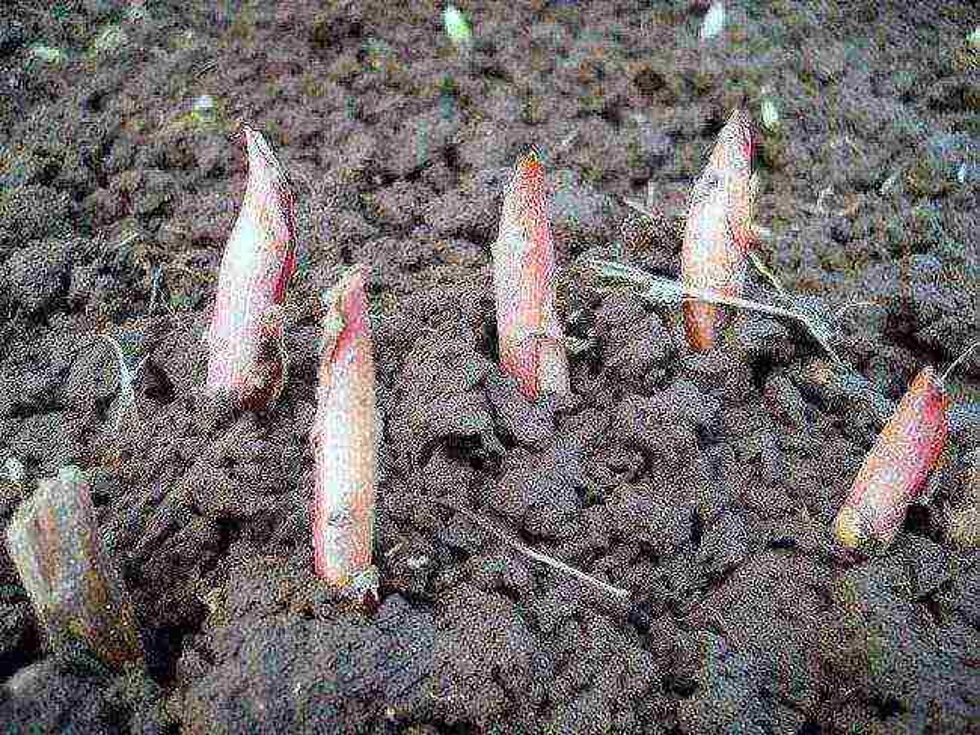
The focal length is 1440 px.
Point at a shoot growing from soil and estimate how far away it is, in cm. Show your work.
Pixel: (346, 442)
Endpoints: (349, 595), (355, 267)
Size in the image = √((355 − 349)² + (595 − 267)²) = 328 px
True size ≈ 6.1 cm
Depth = focal length × true size / size in the image = 1440 × 6.1 / 328 = 26.8 cm
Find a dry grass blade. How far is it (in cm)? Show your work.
Pixel: (689, 292)
Endpoints: (581, 262), (831, 335)
Size in the image = √((831 − 581)² + (335 − 262)²) = 260 px
True size ≈ 5.9 cm
Depth = focal length × true size / size in the image = 1440 × 5.9 / 260 = 32.7 cm
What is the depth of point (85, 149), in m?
0.40
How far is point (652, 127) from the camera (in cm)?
42.6
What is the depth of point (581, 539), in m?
0.29
